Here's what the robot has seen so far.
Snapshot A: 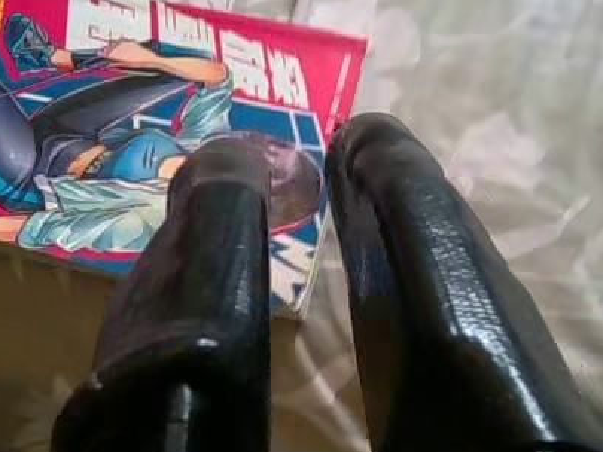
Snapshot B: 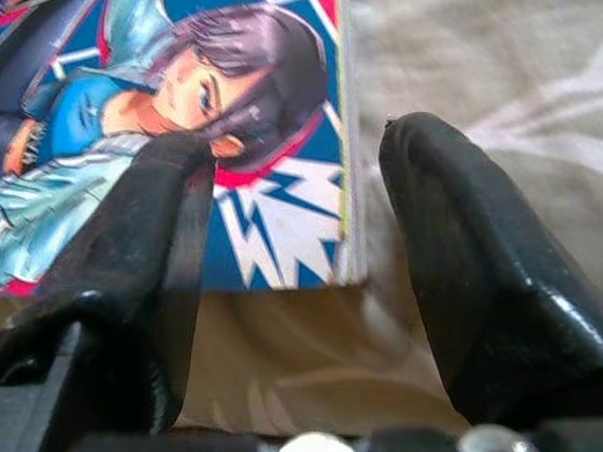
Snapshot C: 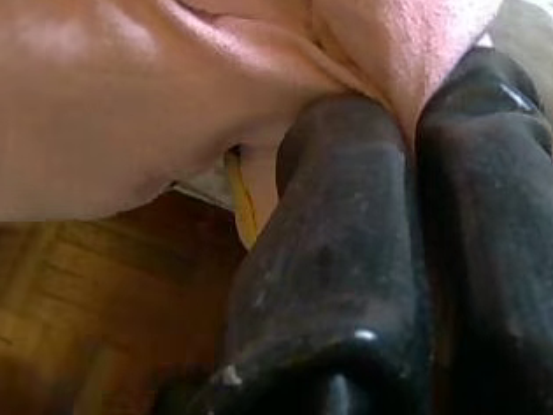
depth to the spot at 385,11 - 7.6 centimeters
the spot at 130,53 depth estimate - 10.1 centimeters
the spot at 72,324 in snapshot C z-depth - 70.0 centimeters
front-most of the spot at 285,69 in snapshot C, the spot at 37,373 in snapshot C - the spot at 285,69 in snapshot C
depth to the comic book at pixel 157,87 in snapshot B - 13.7 centimeters
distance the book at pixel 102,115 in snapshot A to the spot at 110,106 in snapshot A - 0.6 centimeters
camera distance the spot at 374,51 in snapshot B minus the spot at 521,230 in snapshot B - 6.2 centimeters
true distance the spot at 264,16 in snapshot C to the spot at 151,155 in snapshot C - 3.2 centimeters
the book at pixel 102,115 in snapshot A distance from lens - 27.0 centimeters
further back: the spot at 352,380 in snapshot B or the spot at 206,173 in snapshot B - the spot at 352,380 in snapshot B
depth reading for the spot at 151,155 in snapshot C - 11.2 centimeters
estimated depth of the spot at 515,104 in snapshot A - 29.5 centimeters
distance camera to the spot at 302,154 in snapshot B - 11.9 centimeters
